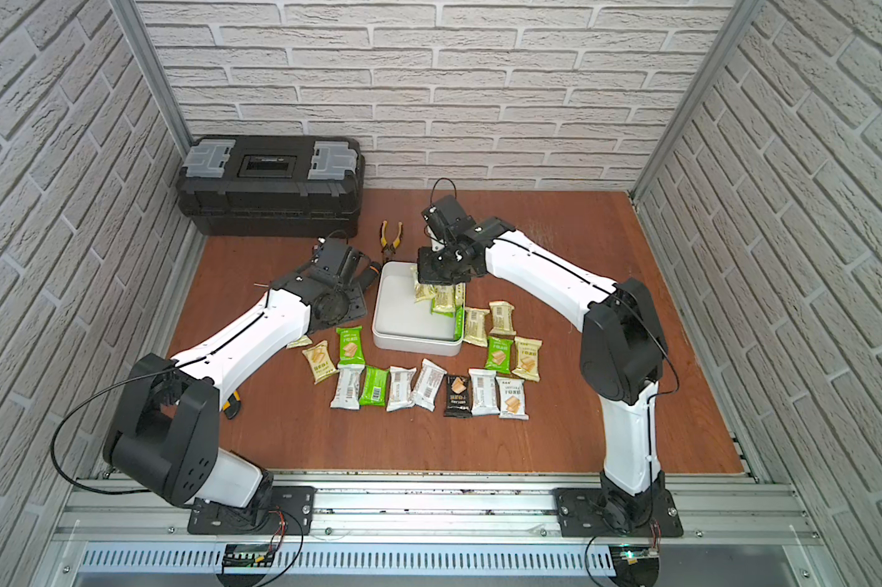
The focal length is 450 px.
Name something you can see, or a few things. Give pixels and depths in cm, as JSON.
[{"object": "black cookie packet", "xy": [458, 389], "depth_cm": 87.5}, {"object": "yellow handled small pliers", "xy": [387, 253], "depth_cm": 109.2}, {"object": "black toolbox", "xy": [291, 187], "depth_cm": 100.7}]
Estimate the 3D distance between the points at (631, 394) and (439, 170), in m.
0.79
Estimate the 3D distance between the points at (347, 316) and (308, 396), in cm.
21.7
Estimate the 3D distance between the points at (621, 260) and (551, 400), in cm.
41.2
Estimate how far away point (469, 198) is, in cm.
122.3
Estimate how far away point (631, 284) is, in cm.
55.1
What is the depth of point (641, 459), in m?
0.61
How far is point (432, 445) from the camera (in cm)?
82.8
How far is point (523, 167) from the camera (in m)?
1.22
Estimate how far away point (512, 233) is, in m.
0.67
